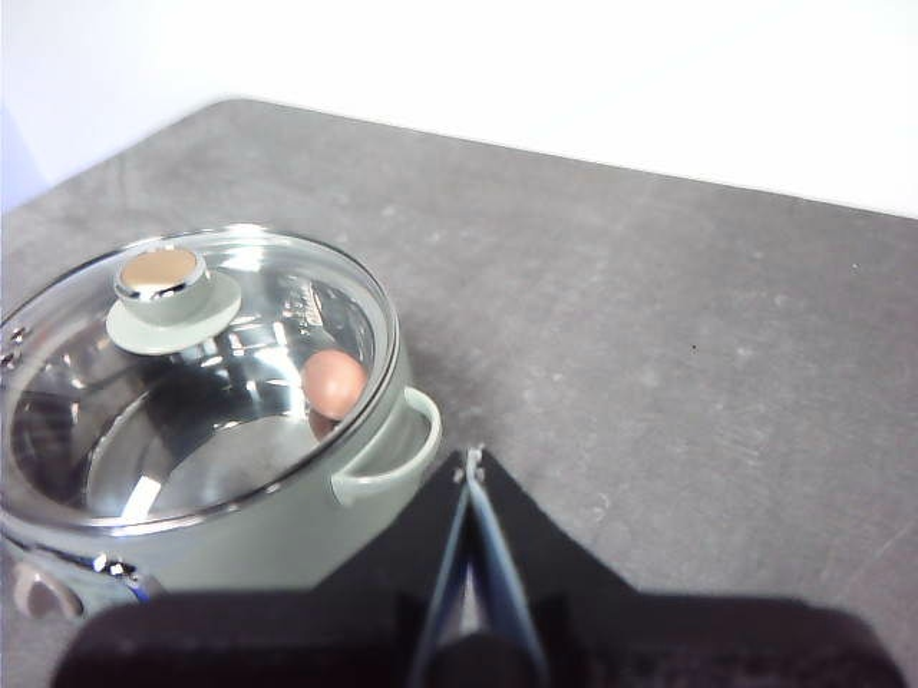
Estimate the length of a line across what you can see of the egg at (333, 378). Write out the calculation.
True size ≈ 4.4 cm
Edge pixels: (312, 408), (350, 356)
Size in the image = sqrt((350 - 312)^2 + (408 - 356)^2) = 64 px
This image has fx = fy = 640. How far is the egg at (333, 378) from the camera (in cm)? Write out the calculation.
Depth = focal length * true size / size in the image = 640 * 4.4 / 64 = 44.0 cm
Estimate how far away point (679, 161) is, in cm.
76.5
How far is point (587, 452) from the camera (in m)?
0.476
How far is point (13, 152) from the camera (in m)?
1.333
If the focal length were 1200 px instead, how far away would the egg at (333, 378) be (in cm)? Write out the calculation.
Depth = focal length * true size / size in the image = 1200 * 4.4 / 64 = 82.5 cm
